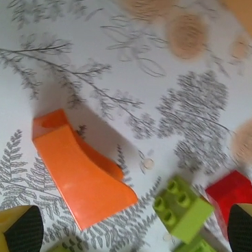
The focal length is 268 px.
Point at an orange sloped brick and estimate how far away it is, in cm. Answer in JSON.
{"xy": [83, 177], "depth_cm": 14.3}
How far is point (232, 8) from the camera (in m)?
0.16
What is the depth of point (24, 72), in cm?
14.8
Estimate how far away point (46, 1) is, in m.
0.14
